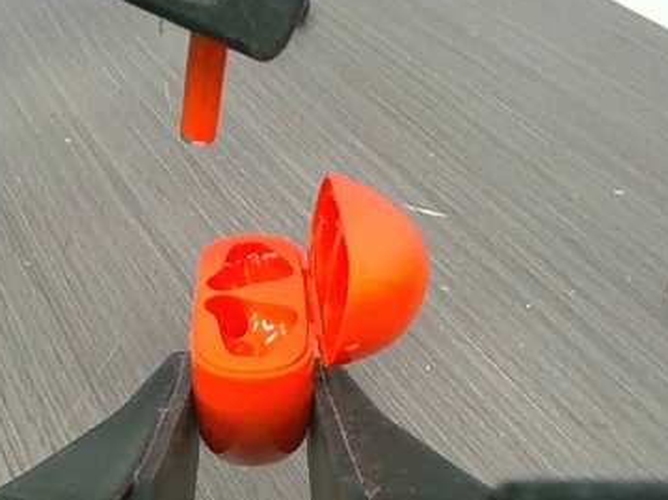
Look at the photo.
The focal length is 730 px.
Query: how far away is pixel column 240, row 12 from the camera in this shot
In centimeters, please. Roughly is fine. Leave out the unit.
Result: 10
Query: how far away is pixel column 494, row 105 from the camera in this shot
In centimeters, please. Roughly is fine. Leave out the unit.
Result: 52
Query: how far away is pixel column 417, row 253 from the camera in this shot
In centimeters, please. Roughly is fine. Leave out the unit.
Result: 12
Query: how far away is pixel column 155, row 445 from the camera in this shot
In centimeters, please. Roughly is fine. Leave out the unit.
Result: 9
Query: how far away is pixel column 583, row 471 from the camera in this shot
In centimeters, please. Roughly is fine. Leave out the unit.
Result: 31
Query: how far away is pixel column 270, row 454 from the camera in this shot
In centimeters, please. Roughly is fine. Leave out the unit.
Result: 13
